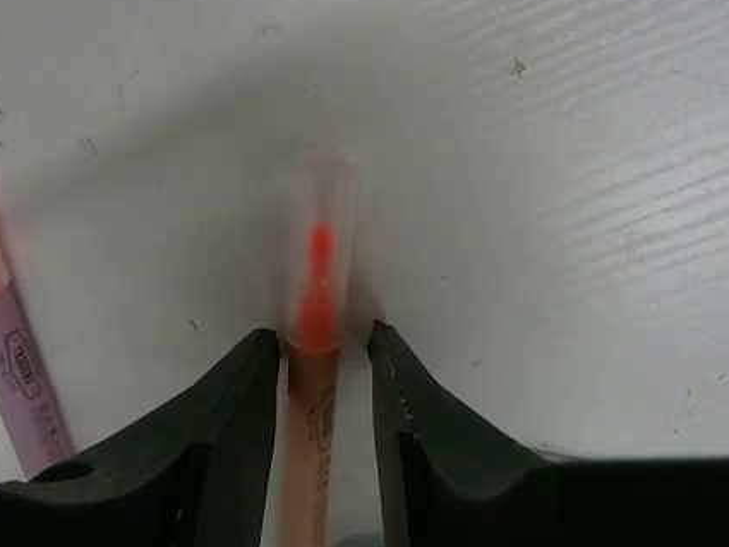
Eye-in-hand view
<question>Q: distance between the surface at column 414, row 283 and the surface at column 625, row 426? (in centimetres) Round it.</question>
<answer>6 cm</answer>
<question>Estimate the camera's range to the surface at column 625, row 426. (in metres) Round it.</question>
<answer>0.16 m</answer>
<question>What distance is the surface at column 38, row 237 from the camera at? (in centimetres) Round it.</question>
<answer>14 cm</answer>
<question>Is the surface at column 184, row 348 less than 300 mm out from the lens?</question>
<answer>yes</answer>
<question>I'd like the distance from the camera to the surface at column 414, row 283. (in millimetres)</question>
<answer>146 mm</answer>
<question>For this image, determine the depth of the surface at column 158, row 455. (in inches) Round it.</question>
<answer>3 in</answer>
